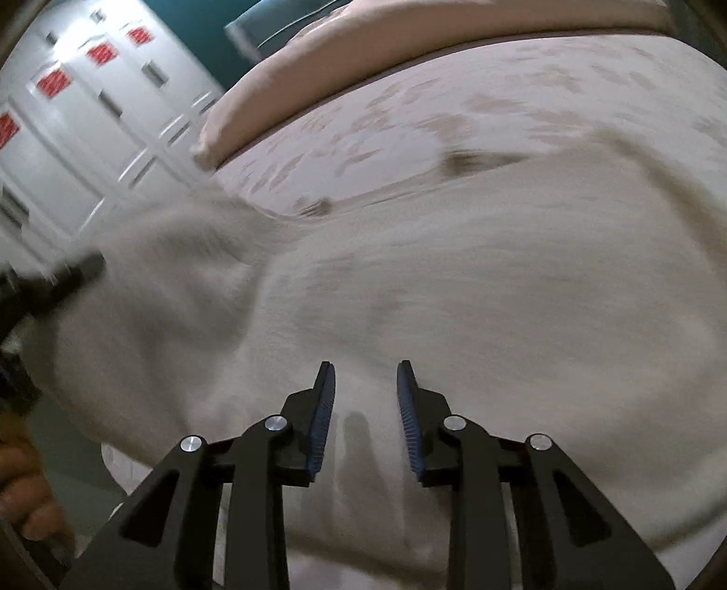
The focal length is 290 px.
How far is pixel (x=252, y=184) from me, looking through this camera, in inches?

19.0 in

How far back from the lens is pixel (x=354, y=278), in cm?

20.6 cm

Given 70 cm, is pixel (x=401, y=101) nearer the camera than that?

yes

